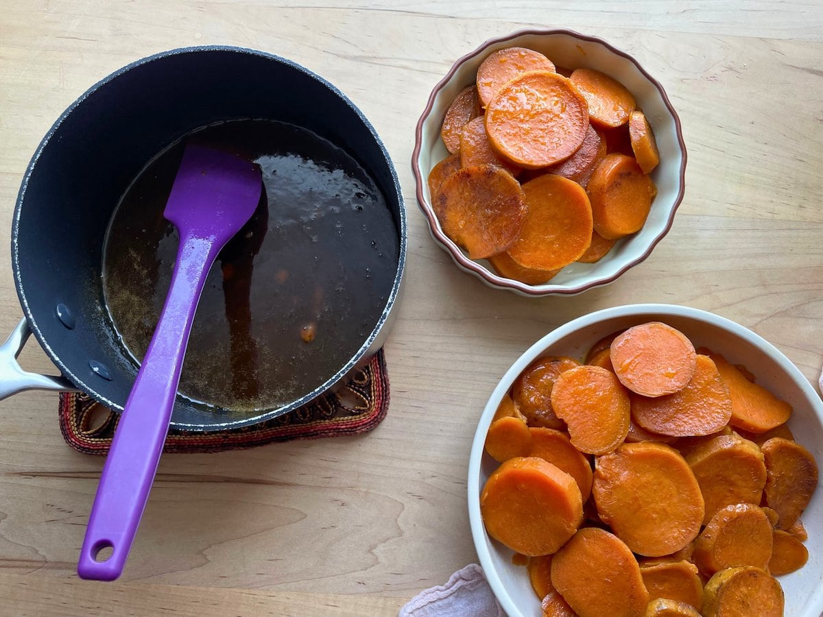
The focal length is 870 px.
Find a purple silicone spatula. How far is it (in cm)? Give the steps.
Pixel: (156, 382)
Edges: (97, 579), (225, 155)
Apparent size = √((225 - 97)² + (579 - 155)²) = 443 px
Real size ≈ 22.8 cm
Depth = focal length · real size / apparent size = 870 · 22.8 / 443 = 44.8 cm
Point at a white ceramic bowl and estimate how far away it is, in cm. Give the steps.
Pixel: (562, 57)
Edges: (436, 86), (673, 212)
Apparent size = √((673 - 436)² + (212 - 86)²) = 268 px
Real size ≈ 16.5 cm
Depth = focal length · real size / apparent size = 870 · 16.5 / 268 = 53.6 cm
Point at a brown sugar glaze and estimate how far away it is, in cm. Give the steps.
Pixel: (260, 271)
Edges: (123, 342), (384, 201)
Apparent size = √((384 - 123)² + (342 - 201)²) = 297 px
Real size ≈ 18.0 cm
Depth = focal length · real size / apparent size = 870 · 18.0 / 297 = 52.7 cm
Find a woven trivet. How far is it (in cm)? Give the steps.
Pixel: (291, 425)
Edges: (64, 435), (387, 406)
Apparent size = √((387 - 64)² + (435 - 406)²) = 324 px
Real size ≈ 19.9 cm
Depth = focal length · real size / apparent size = 870 · 19.9 / 324 = 53.4 cm
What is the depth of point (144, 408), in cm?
42.6
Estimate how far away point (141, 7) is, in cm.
56.7
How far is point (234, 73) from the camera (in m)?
0.508
